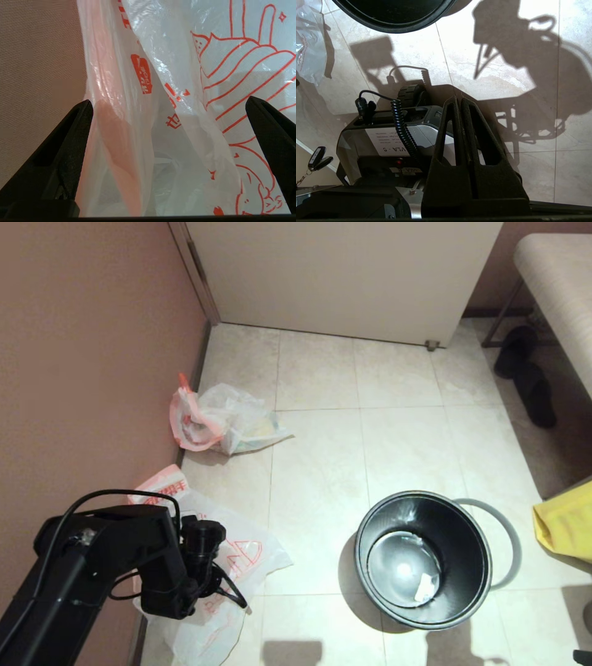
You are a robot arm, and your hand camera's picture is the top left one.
**Question:** How far is the surface at 75,69 from me, looking through this camera in centimetres? Return JSON.
**Answer:** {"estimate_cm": 19.7}

**Question:** Along the viewing direction, how far away is the surface at 68,97 in centimetres? Return JSON.
**Answer:** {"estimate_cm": 20.3}

**Question:** I want to know how far the surface at 244,86 is from the camera. Give it in centimetres. Return JSON.
**Answer:** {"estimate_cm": 20.7}

**Question:** Guess how far the surface at 230,121 is from the lens. Give it in centimetres. Return JSON.
**Answer:** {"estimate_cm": 21.2}

**Question:** Along the viewing direction, how far away is the surface at 279,89 in centimetres? Return JSON.
**Answer:** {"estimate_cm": 20.7}

**Question:** Guess how far the surface at 23,157 is from the lens. Give it in centimetres. Return JSON.
**Answer:** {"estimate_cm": 19.1}

**Question:** Please report the distance between the lens and the surface at 247,142. Give it in centimetres. Return JSON.
**Answer:** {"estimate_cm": 20.7}

